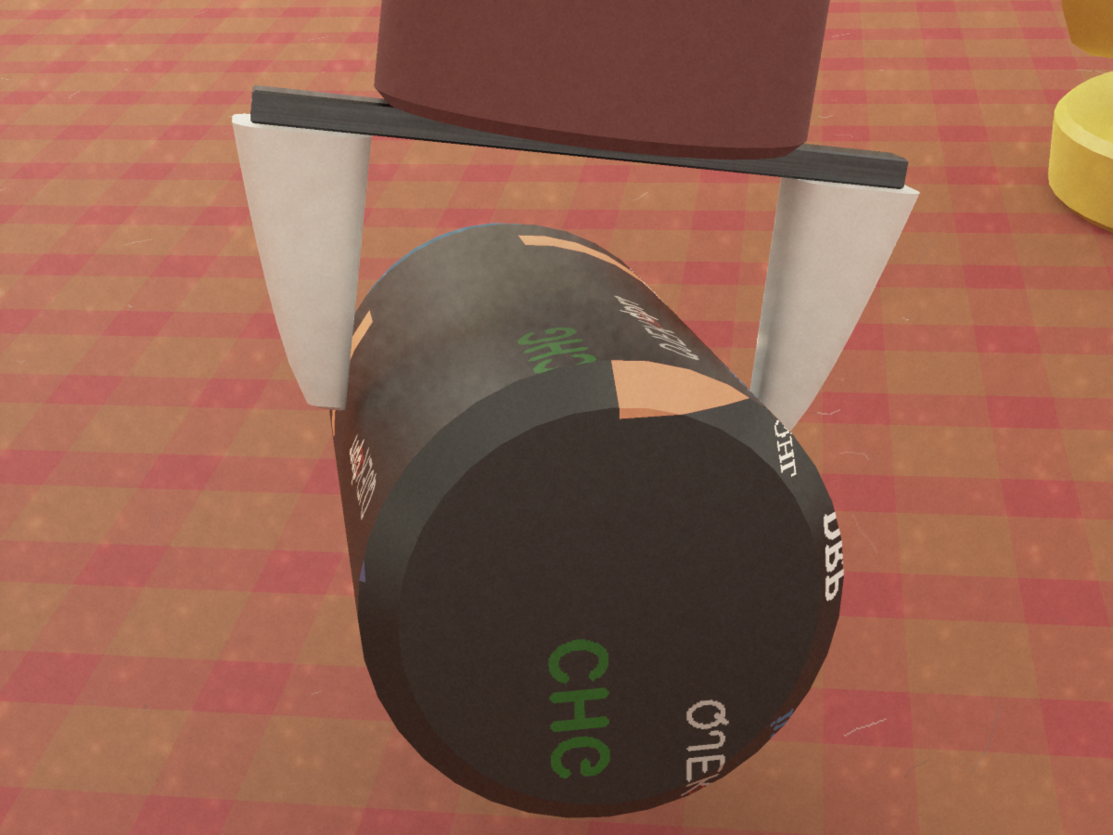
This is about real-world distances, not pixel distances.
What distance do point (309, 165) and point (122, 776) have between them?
17.4 cm

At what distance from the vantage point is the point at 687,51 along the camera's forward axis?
0.916 ft

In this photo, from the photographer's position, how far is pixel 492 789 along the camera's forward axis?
0.927 feet

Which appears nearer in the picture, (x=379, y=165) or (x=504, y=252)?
(x=504, y=252)

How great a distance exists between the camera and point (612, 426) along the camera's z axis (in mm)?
264

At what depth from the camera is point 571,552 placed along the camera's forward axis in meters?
0.270

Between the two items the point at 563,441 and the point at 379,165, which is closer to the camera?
the point at 563,441

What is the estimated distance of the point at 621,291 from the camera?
0.323 meters

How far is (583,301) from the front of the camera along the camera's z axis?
1.005ft

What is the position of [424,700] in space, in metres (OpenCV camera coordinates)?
(-0.021, 0.046, 0.273)

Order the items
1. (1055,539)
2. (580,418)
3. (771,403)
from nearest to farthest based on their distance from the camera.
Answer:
(580,418) < (771,403) < (1055,539)

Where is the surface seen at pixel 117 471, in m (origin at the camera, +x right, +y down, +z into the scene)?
(-0.137, 0.017, 0.531)

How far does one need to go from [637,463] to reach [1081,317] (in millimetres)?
372

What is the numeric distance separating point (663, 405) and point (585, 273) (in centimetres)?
7.2

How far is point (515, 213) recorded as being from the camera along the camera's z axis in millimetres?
703

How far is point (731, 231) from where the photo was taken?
0.677 metres

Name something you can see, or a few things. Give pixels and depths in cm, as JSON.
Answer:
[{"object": "jar", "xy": [572, 530], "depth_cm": 26.8}]

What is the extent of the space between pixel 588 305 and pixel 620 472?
46mm
